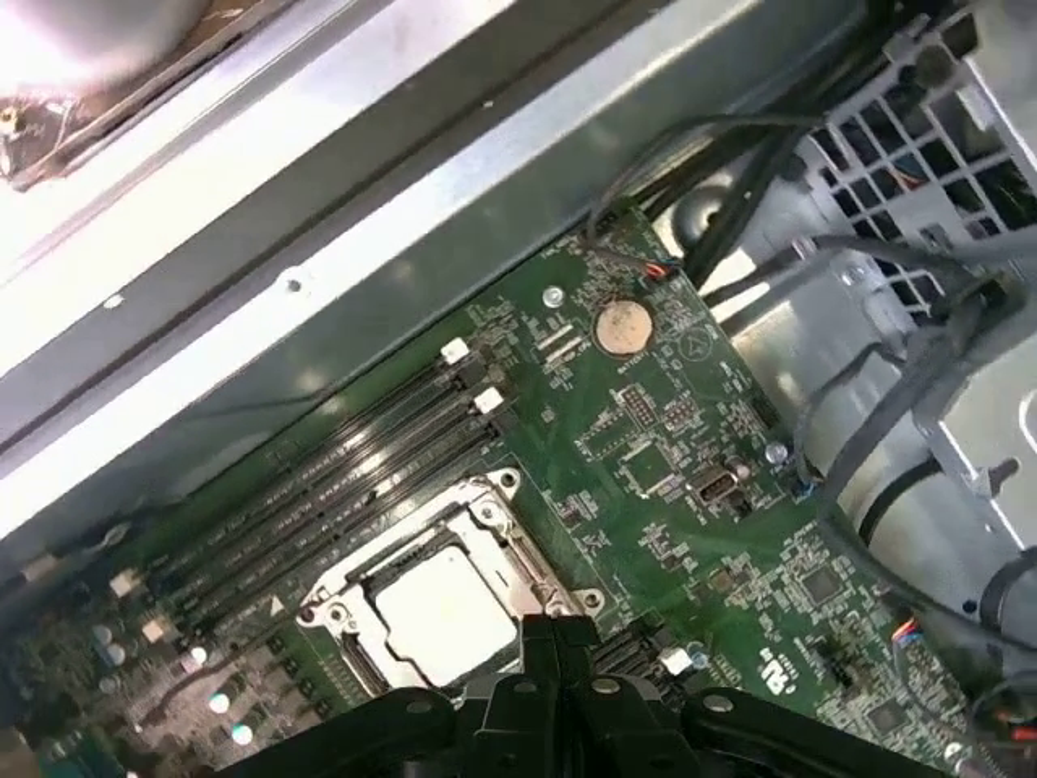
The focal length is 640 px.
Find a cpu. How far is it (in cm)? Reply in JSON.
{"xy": [438, 613], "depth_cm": 23.8}
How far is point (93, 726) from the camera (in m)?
0.253
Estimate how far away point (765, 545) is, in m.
0.242
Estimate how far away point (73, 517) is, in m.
0.182
